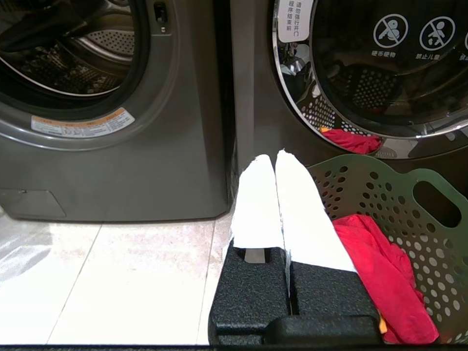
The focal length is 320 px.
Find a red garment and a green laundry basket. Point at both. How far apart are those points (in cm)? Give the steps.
Red garment: pixel (360, 144), depth ~ 66.4 cm
Green laundry basket: pixel (362, 188), depth ~ 71.2 cm
Difference in the image plane ~ 9.7 cm
Depth difference = 71.2 - 66.4 = 4.8 cm
Distance = sqrt(difference in the image plane**2 + depth difference**2) = sqrt(9.7**2 + 4.8**2) = 10.8 cm
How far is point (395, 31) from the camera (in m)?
0.513
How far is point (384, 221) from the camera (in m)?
0.696
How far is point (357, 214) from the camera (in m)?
0.739
